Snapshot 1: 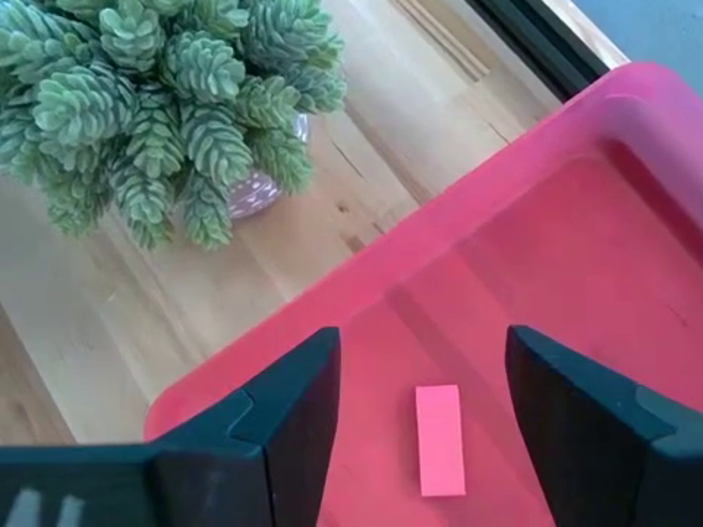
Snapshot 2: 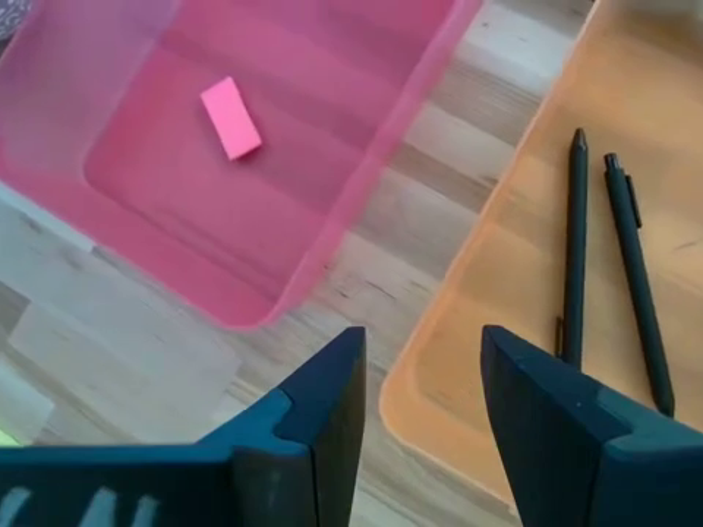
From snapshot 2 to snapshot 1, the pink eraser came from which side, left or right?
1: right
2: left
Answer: 2
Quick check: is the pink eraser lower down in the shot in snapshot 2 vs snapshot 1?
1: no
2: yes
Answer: 1
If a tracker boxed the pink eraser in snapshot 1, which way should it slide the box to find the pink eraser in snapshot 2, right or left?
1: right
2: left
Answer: 2
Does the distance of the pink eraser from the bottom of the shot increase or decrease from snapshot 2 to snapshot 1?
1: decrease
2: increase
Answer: 1
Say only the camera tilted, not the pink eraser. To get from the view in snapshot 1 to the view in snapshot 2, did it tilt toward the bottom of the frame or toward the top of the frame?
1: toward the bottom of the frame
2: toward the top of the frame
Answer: 1
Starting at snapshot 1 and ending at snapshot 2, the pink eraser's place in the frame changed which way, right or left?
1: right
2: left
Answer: 2
